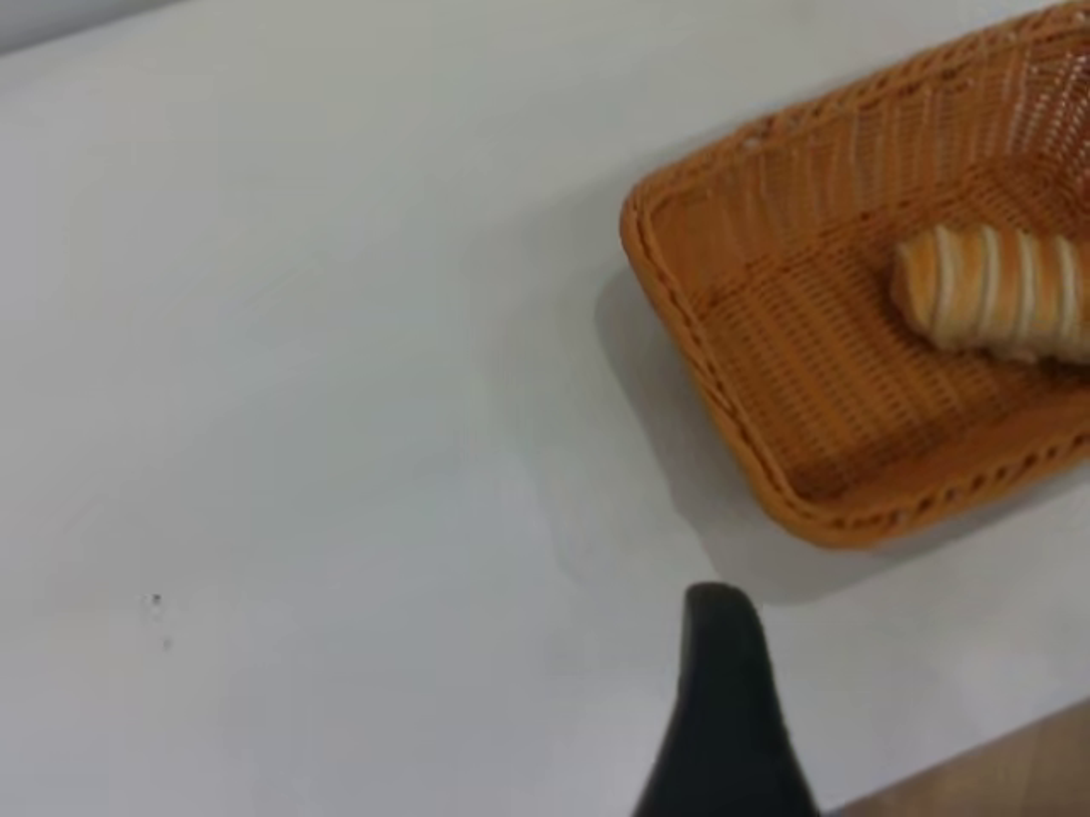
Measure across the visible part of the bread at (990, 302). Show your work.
True size ≈ 6.0 cm
Opposite edges: (987, 350), (997, 229)
Apparent size = √((997 − 987)² + (350 − 229)²) = 121 px
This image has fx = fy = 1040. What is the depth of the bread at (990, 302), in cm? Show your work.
Depth = focal length × true size / apparent size = 1040 × 6.0 / 121 = 51.6 cm
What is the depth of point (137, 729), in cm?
47.6
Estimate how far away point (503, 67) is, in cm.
63.0
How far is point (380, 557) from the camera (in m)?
0.507
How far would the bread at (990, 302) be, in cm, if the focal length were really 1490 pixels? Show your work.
Depth = focal length × true size / apparent size = 1490 × 6.0 / 121 = 73.9 cm
